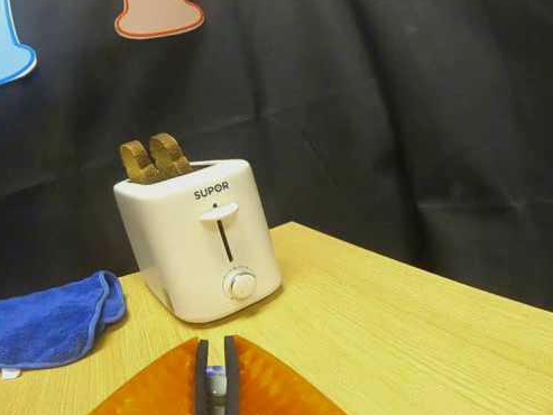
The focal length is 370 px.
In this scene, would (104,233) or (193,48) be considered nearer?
(104,233)

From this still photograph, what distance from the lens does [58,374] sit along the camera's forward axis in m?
0.26

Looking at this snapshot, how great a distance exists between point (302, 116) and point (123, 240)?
381 millimetres

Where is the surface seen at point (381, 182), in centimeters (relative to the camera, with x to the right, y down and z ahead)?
(16.8, -4.3, 55.0)

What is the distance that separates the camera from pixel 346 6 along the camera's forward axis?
49.5 centimetres

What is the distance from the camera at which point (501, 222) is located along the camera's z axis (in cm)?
39.8

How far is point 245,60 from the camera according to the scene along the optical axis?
1.971 feet

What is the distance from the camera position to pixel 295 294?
35.7 cm

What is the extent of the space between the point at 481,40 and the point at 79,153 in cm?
60.0

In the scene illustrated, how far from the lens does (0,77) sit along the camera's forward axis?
0.38 meters

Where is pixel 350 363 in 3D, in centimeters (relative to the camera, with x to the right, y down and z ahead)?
(5.6, 12.3, 22.8)

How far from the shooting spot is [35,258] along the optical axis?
0.45 metres

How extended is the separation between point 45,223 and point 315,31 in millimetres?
566

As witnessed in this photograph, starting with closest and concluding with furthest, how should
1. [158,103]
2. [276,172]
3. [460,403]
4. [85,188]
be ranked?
[460,403], [85,188], [158,103], [276,172]

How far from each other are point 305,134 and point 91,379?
0.52 meters

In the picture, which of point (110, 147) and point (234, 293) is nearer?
point (234, 293)

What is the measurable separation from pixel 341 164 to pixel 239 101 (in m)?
0.22

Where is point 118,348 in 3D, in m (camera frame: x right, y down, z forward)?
(-0.150, 0.163, 0.307)

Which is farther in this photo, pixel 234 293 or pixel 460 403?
pixel 234 293

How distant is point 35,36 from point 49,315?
1.534 feet

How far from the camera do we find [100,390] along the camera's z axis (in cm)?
23.5

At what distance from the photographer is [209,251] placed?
0.31 m

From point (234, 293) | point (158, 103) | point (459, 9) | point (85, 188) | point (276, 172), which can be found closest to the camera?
point (234, 293)
